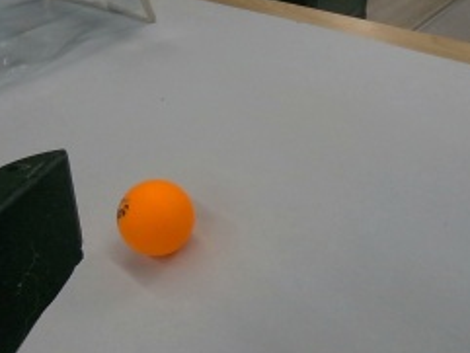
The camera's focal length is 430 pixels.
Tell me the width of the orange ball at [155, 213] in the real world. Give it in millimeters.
Around 38 mm
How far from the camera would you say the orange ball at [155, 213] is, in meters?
Around 0.210 m
